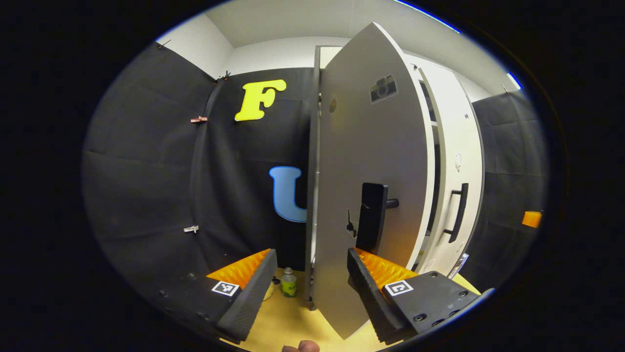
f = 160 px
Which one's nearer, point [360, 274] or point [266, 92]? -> point [360, 274]
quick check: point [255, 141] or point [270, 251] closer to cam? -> point [270, 251]
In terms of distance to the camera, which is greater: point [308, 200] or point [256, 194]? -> point [256, 194]
